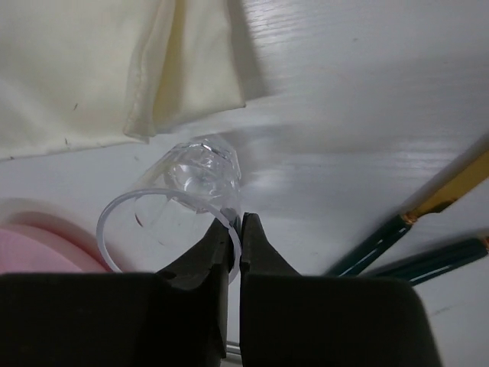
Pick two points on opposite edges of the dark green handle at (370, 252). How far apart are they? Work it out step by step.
Physical size: about 1.1 cm
Edges: (362, 243), (375, 258)
Size in pixels = sqrt((375 - 362)^2 + (258 - 243)^2) = 20 px
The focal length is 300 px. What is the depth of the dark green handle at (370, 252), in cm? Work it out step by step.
Distance from the camera = focal length * physical size / size in pixels = 300 * 1.1 / 20 = 16.5 cm
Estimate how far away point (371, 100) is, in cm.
14.8
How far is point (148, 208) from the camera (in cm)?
20.6
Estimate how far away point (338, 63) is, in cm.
14.4
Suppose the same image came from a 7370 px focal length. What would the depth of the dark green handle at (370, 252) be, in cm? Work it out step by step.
Distance from the camera = focal length * physical size / size in pixels = 7370 * 1.1 / 20 = 405.4 cm
